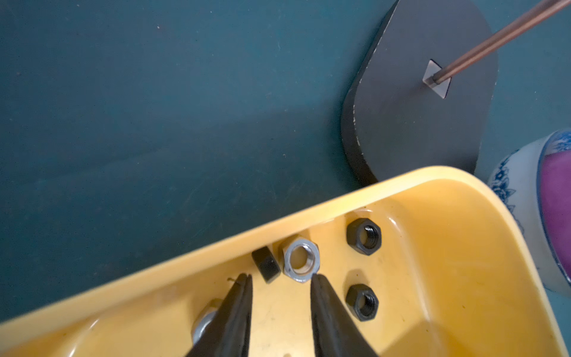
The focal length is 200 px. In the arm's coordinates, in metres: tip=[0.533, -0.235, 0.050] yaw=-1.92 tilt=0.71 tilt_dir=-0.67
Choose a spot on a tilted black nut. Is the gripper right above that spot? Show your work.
Tilted black nut: pixel (265, 264)
Spot straight below the gripper: (271, 271)
Error right in the image ≈ -0.004 m
Error up in the image ≈ 0.005 m
Image right, in the arm's axes = (cos(yaw), sin(yaw)) = (cos(-1.92), sin(-1.92)) = (-0.342, -0.940)
Image up, in the arm's axes = (-sin(yaw), cos(yaw)) = (0.940, -0.342)
Move = error right × image right + error up × image up = -0.004 × (-0.342, -0.940) + 0.005 × (0.940, -0.342) = (0.006, 0.002) m
New position = tip + move = (0.533, -0.235) + (0.006, 0.002) = (0.539, -0.233) m
Distance to move = √(0.006² + 0.002²) = 0.006 m
Lined up (within 0.02 m)? 0.006 < 0.02, so yes
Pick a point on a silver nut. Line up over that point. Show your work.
Silver nut: pixel (301, 258)
Spot straight below the gripper: (271, 271)
Error right in the image ≈ 0.020 m
Error up in the image ≈ 0.005 m
Image right, in the arm's axes = (cos(yaw), sin(yaw)) = (cos(-1.92), sin(-1.92)) = (-0.342, -0.940)
Image up, in the arm's axes = (-sin(yaw), cos(yaw)) = (0.940, -0.342)
Move = error right × image right + error up × image up = 0.020 × (-0.342, -0.940) + 0.005 × (0.940, -0.342) = (-0.002, -0.021) m
New position = tip + move = (0.533, -0.235) + (-0.002, -0.021) = (0.531, -0.256) m
Distance to move = √((-0.002)² + (-0.021)²) = 0.021 m
Lined up before the move (within 0.02 m)? 0.021 ≥ 0.02, so no
